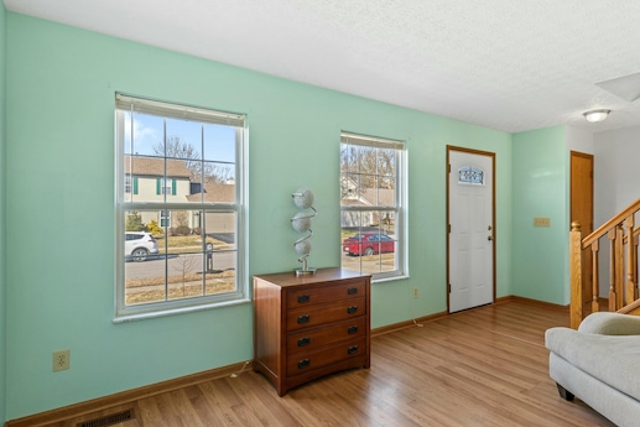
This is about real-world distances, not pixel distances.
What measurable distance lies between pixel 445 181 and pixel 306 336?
8.57 ft

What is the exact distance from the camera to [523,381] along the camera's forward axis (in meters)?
2.59

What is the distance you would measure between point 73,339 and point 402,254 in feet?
9.58

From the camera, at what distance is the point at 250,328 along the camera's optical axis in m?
2.98

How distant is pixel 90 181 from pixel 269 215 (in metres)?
1.23

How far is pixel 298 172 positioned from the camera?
3.23 m

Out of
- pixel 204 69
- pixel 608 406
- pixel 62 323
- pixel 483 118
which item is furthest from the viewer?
pixel 483 118

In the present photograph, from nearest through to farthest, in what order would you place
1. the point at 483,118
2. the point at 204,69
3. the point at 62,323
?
the point at 62,323 < the point at 204,69 < the point at 483,118

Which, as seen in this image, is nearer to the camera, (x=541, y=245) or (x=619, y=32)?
(x=619, y=32)

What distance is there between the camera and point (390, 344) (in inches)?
136

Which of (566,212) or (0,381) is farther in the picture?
(566,212)

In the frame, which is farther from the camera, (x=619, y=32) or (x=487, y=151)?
(x=487, y=151)

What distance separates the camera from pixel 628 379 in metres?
1.78

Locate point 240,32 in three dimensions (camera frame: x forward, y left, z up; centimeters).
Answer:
(240, 50, 115)

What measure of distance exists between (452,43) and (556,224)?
3.25 metres

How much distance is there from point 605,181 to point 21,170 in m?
6.18

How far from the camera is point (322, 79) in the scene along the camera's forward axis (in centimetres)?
318

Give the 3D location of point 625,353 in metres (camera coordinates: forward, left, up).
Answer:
(1.92, -1.71, -0.78)

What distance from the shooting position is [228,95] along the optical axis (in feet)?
9.54

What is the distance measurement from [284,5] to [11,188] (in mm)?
1860

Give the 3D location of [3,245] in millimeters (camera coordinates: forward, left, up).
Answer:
(2155, 1728, -178)

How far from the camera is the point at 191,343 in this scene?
2.75 meters

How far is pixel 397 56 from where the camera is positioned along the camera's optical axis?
105 inches
